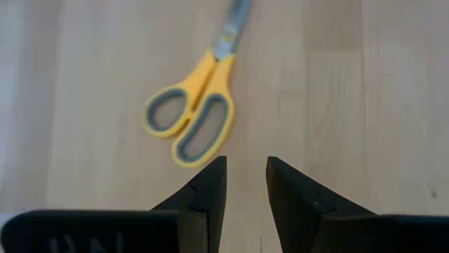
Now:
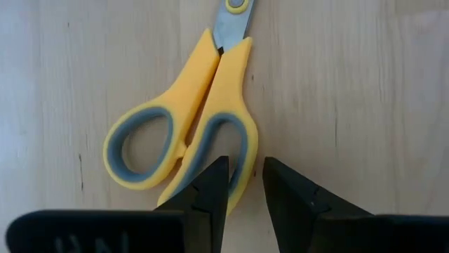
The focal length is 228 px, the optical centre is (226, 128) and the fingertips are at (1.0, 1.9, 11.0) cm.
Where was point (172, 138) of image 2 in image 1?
[185, 106]
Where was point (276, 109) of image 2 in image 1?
[246, 95]
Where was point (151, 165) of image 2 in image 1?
[170, 122]
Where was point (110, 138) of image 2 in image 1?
[148, 104]
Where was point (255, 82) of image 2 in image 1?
[235, 80]
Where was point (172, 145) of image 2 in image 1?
[184, 110]
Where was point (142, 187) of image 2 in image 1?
[163, 135]
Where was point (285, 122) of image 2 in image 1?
[250, 103]
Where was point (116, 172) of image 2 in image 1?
[148, 125]
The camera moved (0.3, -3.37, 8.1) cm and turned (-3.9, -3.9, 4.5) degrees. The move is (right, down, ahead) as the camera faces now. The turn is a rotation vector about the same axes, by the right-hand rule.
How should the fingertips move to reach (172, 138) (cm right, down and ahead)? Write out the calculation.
Match in image 1: (185, 106)
Lens distortion: small
Corrected for the turn = (185, 106) rotated by (3.9, 3.9, -4.5) degrees = (198, 93)
Disparity in y = 93 − 138 = -45 px
Pixels from centre = 93 − 128 = -35 px
Depth = (focal length × move down − pixels from centre × move ahead) ÷ disparity = (228 × (-3.37) − (-35) × 8.1) ÷ (-45) = (-768.36 − (-283.5)) ÷ (-45) = -484.86 ÷ (-45) = 10.8 cm
Right of the camera = (x − centre x) × depth ÷ focal length = (172 − 226) × 10.8 ÷ 228 = -2.6 cm
Down from the camera = (y − centre y) × depth ÷ focal length = (138 − 128) × 10.8 ÷ 228 = 0.5 cm
Offset = (right, down, depth) − fingertips = (-2.6, 0.5, 10.8) − (1.0, 1.9, 11.0) = (-3.6, -1.4, -0.2) cm
Between the fingers? maybe
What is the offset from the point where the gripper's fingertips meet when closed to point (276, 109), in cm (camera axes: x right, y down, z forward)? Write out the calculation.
Match in image 1: (246, 95)
Lens distortion: small
Corrected for the turn = (246, 95) rotated by (3.9, 3.9, -4.5) degrees = (259, 77)
Disparity in y = 77 − 109 = -32 px
Pixels from centre = 77 − 128 = -51 px
Depth = (focal length × move down − pixels from centre × move ahead) ÷ disparity = (228 × (-3.37) − (-51) × 8.1) ÷ (-32) = (-768.36 − (-413.1)) ÷ (-32) = -355.26 ÷ (-32) = 11.1 cm
Right of the camera = (x − centre x) × depth ÷ focal length = (276 − 226) × 11.1 ÷ 228 = 2.4 cm
Down from the camera = (y − centre y) × depth ÷ focal length = (109 − 128) × 11.1 ÷ 228 = -0.9 cm
Offset = (right, down, depth) − fingertips = (2.4, -0.9, 11.1) − (1.0, 1.9, 11.0) = (1.4, -2.8, 0.1) cm
Between the fingers? no
